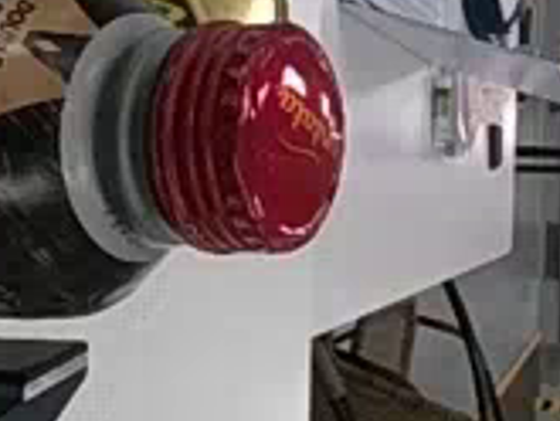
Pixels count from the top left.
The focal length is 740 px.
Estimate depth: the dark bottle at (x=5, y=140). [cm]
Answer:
approx. 11.4 centimeters
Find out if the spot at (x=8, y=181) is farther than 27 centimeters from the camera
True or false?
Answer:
false
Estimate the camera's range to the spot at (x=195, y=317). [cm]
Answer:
approx. 34.2 centimeters
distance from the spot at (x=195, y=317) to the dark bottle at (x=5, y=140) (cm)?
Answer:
approx. 23.5 centimeters
